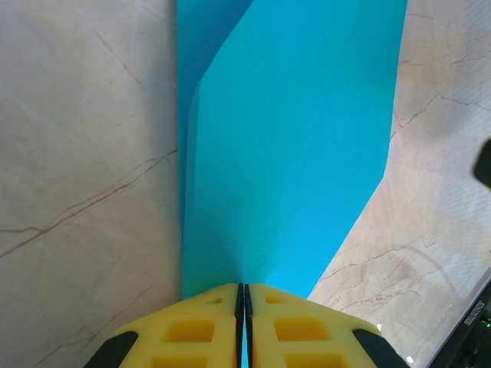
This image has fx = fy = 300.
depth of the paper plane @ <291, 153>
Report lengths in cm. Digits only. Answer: 9.2
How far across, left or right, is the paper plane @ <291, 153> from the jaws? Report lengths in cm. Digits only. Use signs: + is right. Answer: 1.5
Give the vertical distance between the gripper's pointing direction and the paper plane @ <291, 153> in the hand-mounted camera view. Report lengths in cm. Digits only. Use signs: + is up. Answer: 4.0
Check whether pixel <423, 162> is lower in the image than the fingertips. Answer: no
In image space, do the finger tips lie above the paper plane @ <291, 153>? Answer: no
